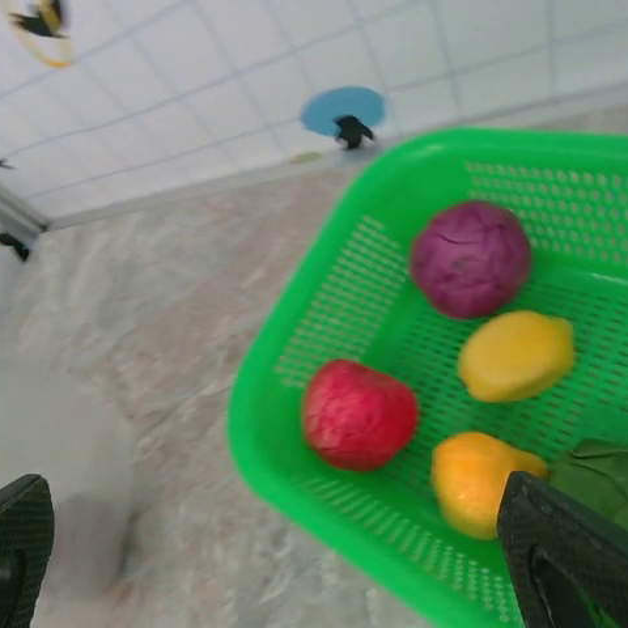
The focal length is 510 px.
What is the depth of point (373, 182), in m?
0.359
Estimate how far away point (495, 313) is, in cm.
35.9
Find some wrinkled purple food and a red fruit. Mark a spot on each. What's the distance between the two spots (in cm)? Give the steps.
Wrinkled purple food: at (472, 251), depth: about 32.1 cm
Red fruit: at (359, 411), depth: about 31.0 cm
Difference in the image plane: about 12.3 cm
Depth difference = 32.1 - 31.0 = 1.1 cm
Distance = sqrt(difference in the image plane^2 + depth difference^2) = sqrt(12.3^2 + 1.1^2) = 12.3 cm
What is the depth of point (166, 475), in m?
0.455
